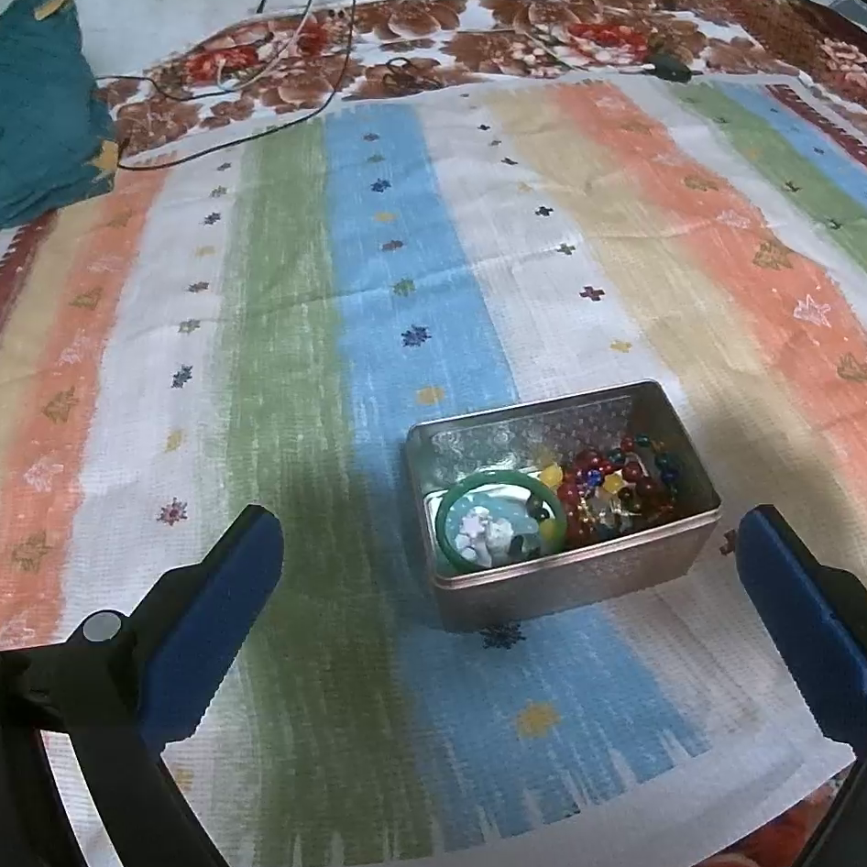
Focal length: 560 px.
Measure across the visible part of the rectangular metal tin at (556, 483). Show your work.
True span ≈ 11.0 cm
Edge pixels: (539, 402), (582, 605)
Span in the image = √((582 − 539)² + (605 − 402)²) = 208 px
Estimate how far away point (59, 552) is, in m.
0.27
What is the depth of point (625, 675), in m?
0.24
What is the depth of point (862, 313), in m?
0.44
